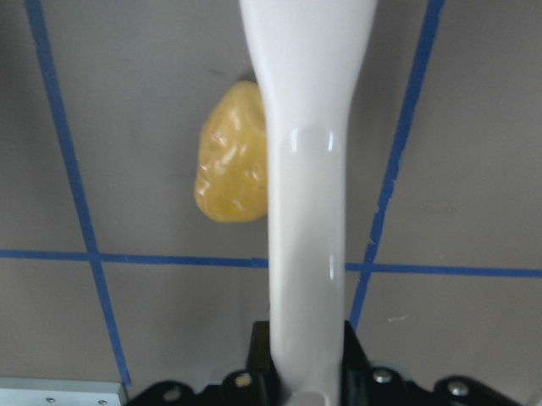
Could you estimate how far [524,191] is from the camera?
0.990ft

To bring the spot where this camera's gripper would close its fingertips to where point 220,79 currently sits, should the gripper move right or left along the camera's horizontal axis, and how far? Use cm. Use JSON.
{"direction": "left", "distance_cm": 4.6}

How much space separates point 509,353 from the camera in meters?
0.413

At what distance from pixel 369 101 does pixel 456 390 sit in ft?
0.657

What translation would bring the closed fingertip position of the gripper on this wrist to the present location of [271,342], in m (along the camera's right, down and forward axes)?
(-0.012, -0.014, -0.037)

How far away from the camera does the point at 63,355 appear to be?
41.9 centimetres

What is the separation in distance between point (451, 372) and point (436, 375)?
1.6 cm

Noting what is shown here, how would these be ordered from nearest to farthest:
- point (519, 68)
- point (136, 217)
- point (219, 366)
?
point (519, 68) → point (136, 217) → point (219, 366)

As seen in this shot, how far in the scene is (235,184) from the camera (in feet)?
0.777

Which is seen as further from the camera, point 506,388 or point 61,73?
point 506,388

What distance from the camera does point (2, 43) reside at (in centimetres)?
24.6

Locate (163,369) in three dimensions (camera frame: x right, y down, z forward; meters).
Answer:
(-0.119, 0.181, 0.431)

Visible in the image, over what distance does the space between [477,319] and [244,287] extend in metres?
0.230

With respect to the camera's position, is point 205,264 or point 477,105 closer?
point 477,105

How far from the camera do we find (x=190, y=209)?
314 millimetres

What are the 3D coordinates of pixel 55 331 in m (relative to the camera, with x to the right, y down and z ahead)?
(-0.219, 0.129, 0.397)

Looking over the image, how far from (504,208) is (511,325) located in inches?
5.87

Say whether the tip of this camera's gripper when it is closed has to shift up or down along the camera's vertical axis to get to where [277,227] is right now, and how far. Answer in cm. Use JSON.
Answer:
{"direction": "up", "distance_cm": 5.1}

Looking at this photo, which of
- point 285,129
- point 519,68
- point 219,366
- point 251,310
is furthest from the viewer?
point 219,366

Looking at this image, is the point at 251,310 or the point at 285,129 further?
the point at 251,310

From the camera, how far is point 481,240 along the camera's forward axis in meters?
0.329

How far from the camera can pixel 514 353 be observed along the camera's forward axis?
0.412m

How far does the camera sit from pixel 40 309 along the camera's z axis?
378mm

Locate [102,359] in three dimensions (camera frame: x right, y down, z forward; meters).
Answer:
(-0.183, 0.168, 0.422)

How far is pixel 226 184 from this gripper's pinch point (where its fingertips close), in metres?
0.111

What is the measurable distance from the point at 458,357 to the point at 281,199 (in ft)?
1.302

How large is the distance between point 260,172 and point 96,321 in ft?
0.865
